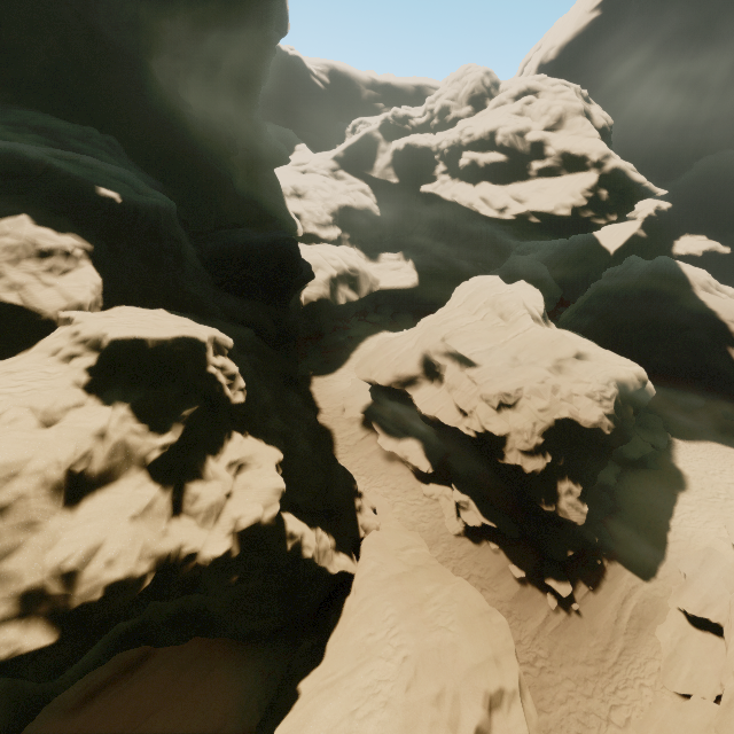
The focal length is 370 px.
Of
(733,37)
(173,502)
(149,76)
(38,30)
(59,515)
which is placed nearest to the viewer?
(59,515)

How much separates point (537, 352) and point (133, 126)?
27218 millimetres

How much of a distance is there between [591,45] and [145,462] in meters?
98.3

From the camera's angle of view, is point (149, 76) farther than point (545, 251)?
No

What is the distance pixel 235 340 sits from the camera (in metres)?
15.8

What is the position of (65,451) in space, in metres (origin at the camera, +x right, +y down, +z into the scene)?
(-6.09, 1.71, 7.43)

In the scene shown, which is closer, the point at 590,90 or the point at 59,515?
the point at 59,515

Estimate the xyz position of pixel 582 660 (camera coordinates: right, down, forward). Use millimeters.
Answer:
(8432, 11490, 14391)

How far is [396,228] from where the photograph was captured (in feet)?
164

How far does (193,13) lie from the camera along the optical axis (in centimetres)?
2250

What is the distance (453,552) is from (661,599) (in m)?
9.15

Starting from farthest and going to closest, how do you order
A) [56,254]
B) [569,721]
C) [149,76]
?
1. [149,76]
2. [569,721]
3. [56,254]

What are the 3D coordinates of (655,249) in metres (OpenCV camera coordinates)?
(41.88, -17.07, 53.28)

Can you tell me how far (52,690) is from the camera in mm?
8750

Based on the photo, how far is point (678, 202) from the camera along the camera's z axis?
5603cm

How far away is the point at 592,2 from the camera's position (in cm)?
6694

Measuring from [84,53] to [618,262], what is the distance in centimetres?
6158

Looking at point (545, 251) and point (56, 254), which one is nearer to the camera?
point (56, 254)

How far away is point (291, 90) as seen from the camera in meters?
61.1

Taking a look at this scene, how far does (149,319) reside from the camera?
11.0 m

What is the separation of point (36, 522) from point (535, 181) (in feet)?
137

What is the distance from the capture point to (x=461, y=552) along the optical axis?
1708 cm

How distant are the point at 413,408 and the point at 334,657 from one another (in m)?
15.2
